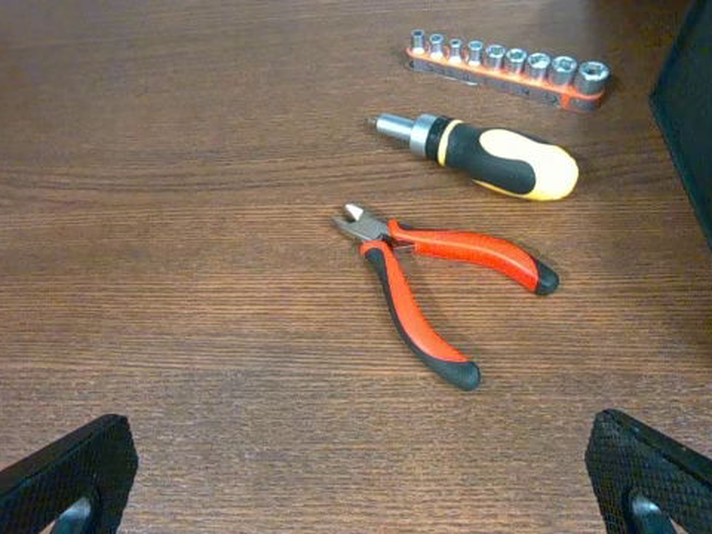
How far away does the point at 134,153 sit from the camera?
0.999ft

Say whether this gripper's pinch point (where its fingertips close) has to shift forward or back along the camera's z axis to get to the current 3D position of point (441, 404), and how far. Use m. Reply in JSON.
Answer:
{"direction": "forward", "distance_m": 0.102}

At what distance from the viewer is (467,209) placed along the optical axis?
24.7 centimetres

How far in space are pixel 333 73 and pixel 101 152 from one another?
15.8 centimetres

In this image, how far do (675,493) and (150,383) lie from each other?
0.206 meters

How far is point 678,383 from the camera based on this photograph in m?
0.188

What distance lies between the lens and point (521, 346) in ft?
0.673

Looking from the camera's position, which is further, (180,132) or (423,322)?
(180,132)

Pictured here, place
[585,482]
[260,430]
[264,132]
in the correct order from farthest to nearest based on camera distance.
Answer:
[264,132]
[260,430]
[585,482]

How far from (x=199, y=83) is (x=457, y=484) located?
0.298 m

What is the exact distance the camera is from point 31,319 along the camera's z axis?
0.246m

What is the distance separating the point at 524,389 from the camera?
195 millimetres

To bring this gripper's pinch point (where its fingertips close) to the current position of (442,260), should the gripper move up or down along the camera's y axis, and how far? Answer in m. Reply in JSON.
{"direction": "up", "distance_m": 0.037}

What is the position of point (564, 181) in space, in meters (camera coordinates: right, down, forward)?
(0.097, -0.040, 0.221)

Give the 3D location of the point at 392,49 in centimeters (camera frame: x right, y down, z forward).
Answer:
(2.5, -14.8, 32.7)

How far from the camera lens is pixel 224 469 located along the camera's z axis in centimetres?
19.5

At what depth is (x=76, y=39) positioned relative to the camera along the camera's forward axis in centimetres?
38.7

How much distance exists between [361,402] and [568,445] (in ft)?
0.271

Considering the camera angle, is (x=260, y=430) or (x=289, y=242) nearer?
(x=260, y=430)

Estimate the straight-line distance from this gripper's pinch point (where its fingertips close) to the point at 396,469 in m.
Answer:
0.102

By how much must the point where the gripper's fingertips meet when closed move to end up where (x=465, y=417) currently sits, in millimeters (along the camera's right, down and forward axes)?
(43, 27, 98)

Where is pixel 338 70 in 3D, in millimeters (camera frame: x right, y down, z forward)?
(-11, -131, 322)

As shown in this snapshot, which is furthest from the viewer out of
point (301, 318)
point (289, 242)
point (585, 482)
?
point (289, 242)

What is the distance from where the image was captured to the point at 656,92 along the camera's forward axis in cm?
26.3

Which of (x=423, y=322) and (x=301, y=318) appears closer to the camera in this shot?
(x=423, y=322)

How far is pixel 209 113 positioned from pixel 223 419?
0.202 m

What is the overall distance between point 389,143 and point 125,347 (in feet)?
0.581
